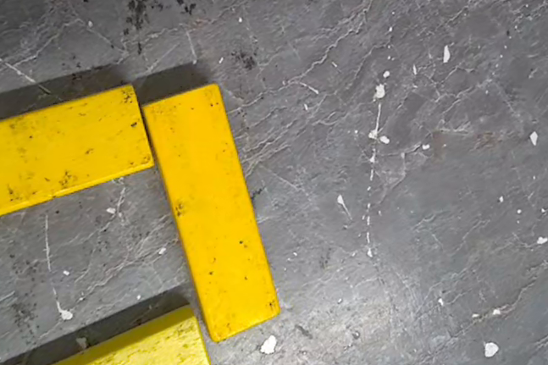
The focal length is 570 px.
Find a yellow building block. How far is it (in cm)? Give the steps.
Position in the image: (198, 163)
Opposite edges: (179, 95), (246, 328)
Size in pixels = sqrt((246 - 179)^2 + (328 - 95)^2) = 242 px
True size ≈ 8.8 cm
Depth = focal length * true size / size in pixels = 570 * 8.8 / 242 = 20.7 cm
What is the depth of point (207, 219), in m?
0.21
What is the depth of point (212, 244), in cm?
21.5
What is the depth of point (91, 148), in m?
0.20
